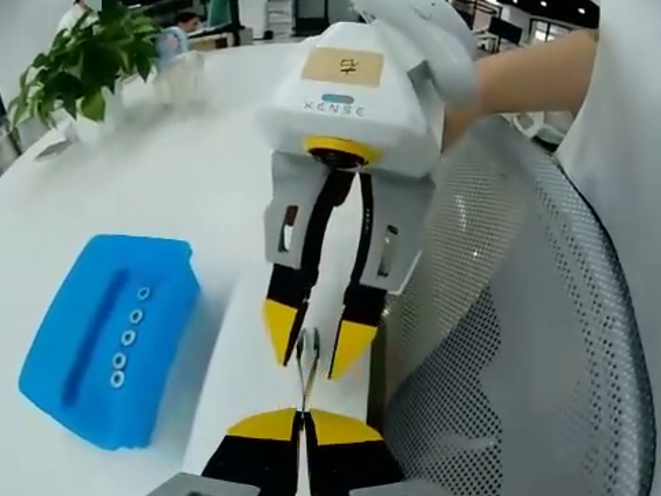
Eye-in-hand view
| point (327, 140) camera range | 90 millimetres |
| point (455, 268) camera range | 236 millimetres |
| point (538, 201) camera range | 172 millimetres |
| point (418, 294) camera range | 254 millimetres |
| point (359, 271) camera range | 157 millimetres |
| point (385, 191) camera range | 144 millimetres |
